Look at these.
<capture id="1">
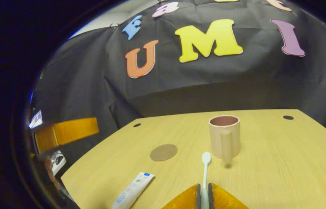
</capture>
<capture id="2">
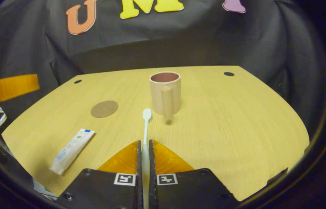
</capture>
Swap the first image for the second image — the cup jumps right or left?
left

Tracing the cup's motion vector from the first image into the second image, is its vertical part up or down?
up

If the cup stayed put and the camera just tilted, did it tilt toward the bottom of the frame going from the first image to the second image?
yes

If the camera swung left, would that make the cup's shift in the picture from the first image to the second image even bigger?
no

